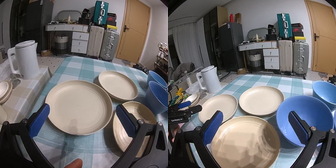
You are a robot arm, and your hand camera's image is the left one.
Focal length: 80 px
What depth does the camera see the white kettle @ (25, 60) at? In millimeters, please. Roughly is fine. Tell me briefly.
It's about 397 mm away.

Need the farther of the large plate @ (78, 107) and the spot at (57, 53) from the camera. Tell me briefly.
The spot at (57, 53) sits farther back.

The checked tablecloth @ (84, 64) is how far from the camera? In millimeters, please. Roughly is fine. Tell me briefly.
Estimated at 535 mm.

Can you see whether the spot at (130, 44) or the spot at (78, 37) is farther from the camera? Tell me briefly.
It would be the spot at (130, 44).

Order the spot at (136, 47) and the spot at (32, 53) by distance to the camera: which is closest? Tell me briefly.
It looks like the spot at (32, 53) is nearer.

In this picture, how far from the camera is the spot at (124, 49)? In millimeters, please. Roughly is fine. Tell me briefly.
Depth: 2304 mm.

